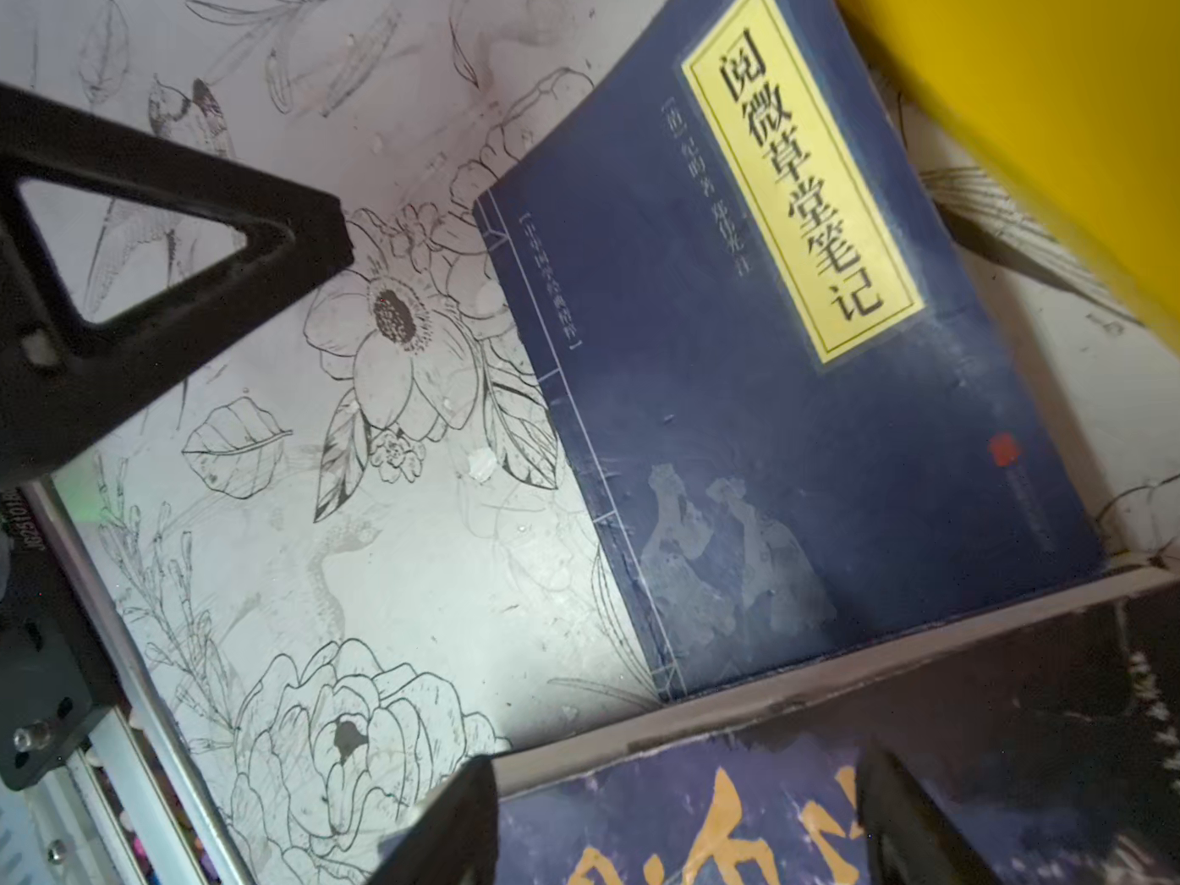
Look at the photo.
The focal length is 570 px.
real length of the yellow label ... 9.2 cm
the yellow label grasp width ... 2.9 cm
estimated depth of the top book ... 16.5 cm
